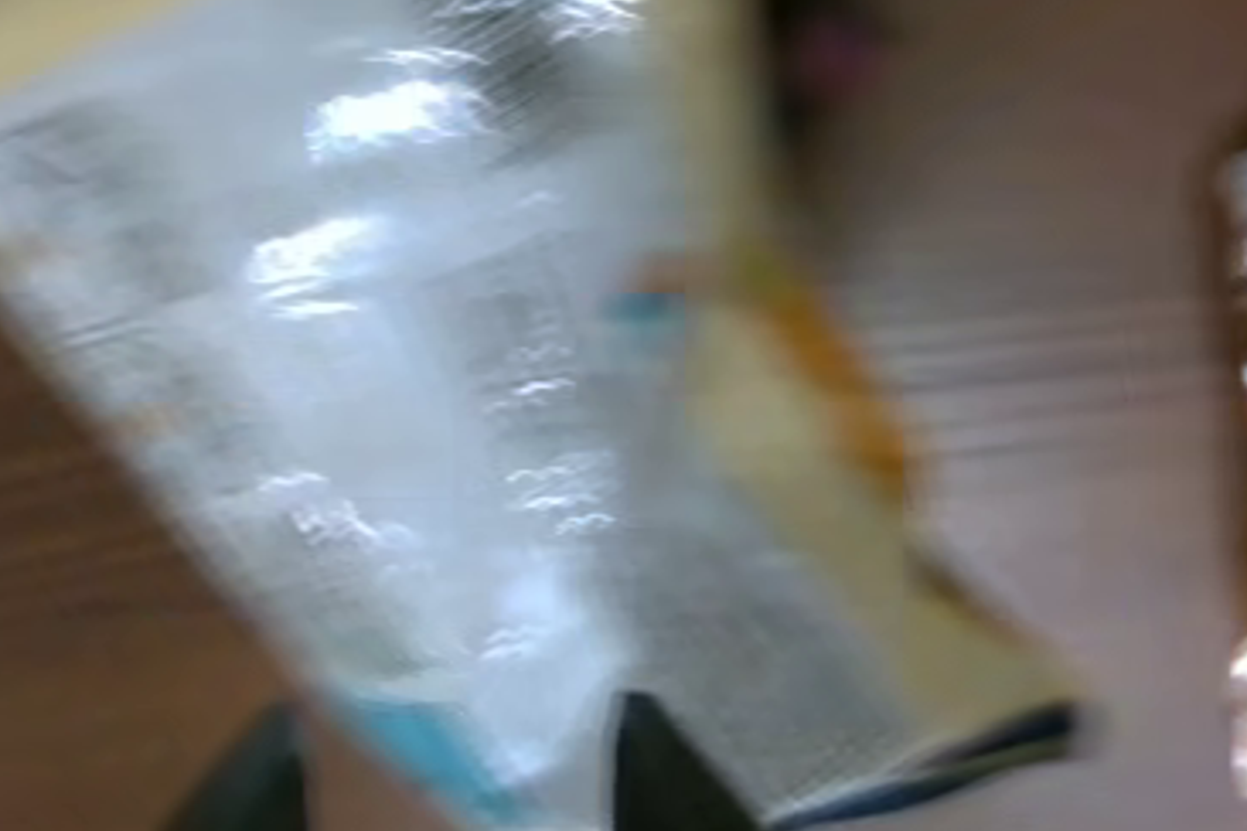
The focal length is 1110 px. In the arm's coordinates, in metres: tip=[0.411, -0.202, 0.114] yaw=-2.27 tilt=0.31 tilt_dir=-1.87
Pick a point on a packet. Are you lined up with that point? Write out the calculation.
Packet: at (281, 66)
Where the gripper would land: (282, 337)
Gap right in the image: about -0.003 m
Gap up in the image: about 0.052 m
Image right, in the arm's axes = (cos(yaw), sin(yaw)) = (cos(-2.27), sin(-2.27)) = (-0.644, -0.765)
Image up, in the arm's axes = (-sin(yaw), cos(yaw)) = (0.765, -0.644)
Move = gap right * image right + gap up * image up = -0.003 * (-0.644, -0.765) + 0.052 * (0.765, -0.644) = (0.042, -0.031) m
Goal = tip + move = (0.411, -0.202) + (0.042, -0.031) = (0.453, -0.233) m
Length of the move = sqrt(0.042^2 + (-0.031)^2) = 0.052 m
Lined up (within 0.02 m)? 0.052 >= 0.02, so no
